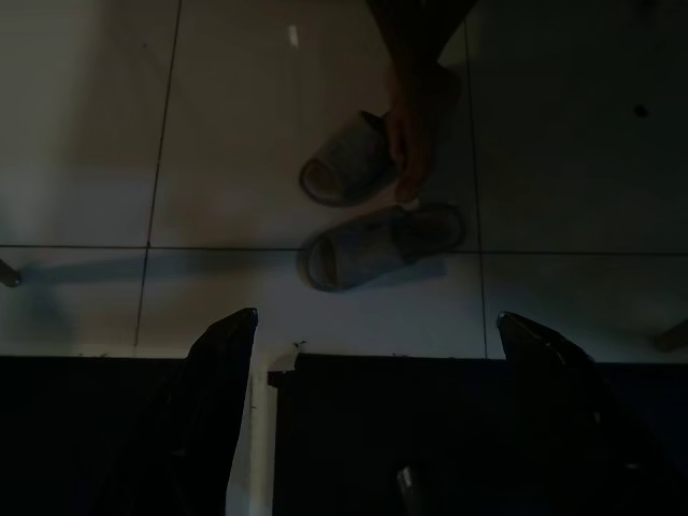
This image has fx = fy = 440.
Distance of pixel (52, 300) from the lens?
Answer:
0.686 m
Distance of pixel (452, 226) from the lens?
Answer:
0.721 m
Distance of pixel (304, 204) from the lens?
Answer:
0.729 m
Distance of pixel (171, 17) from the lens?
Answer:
0.843 m
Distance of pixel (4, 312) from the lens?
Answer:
0.680 m
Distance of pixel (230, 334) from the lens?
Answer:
0.097 m
